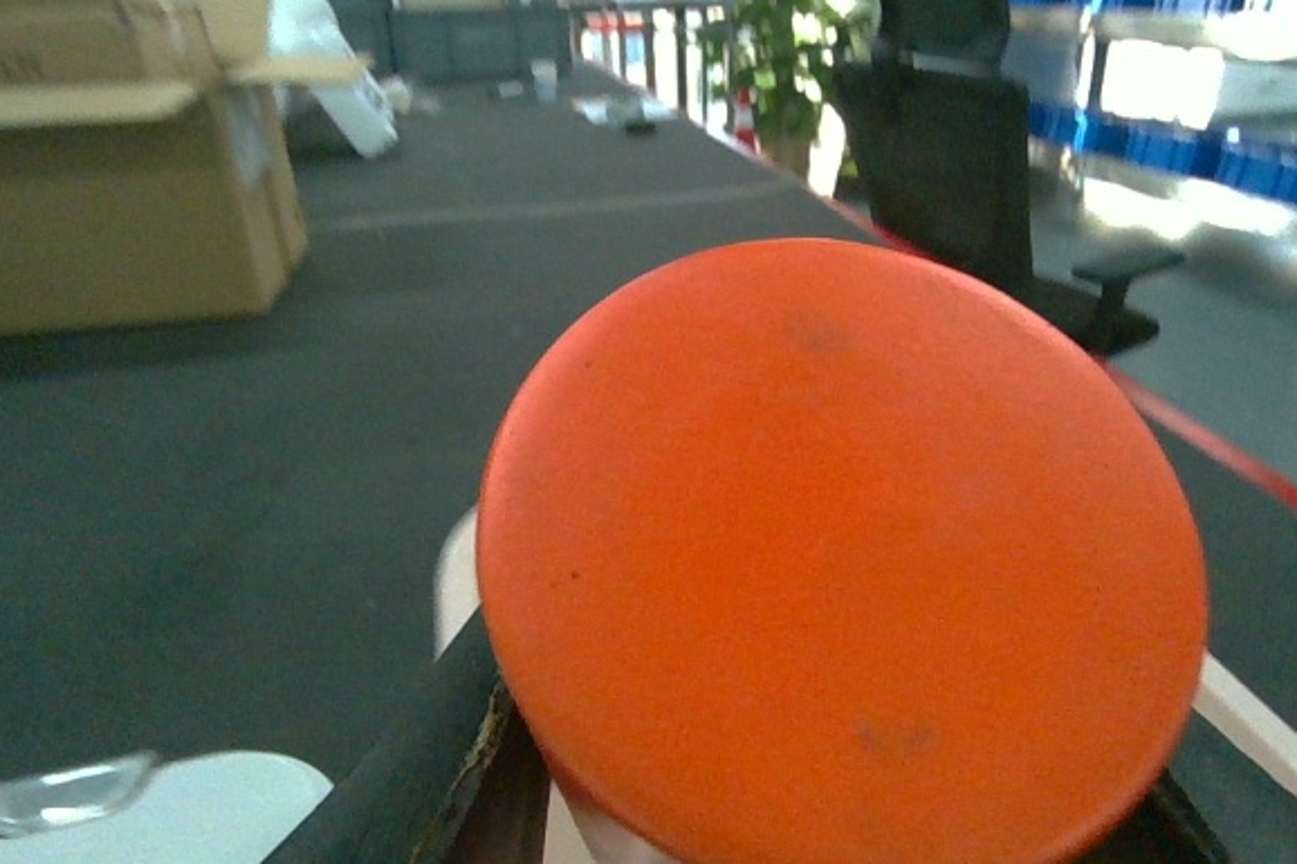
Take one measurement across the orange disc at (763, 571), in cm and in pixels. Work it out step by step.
True size ≈ 5.1 cm
Edge pixels: (479, 571), (1201, 571)
Apparent size = 1201 - 479 = 722 px
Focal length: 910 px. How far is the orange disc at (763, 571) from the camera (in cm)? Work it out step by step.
Distance from the camera = focal length * true size / apparent size = 910 * 5.1 / 722 = 6.4 cm
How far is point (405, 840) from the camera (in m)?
0.061
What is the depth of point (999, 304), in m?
0.071
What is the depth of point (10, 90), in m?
0.850
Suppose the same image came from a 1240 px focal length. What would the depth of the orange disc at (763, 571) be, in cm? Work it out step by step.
Distance from the camera = focal length * true size / apparent size = 1240 * 5.1 / 722 = 8.8 cm
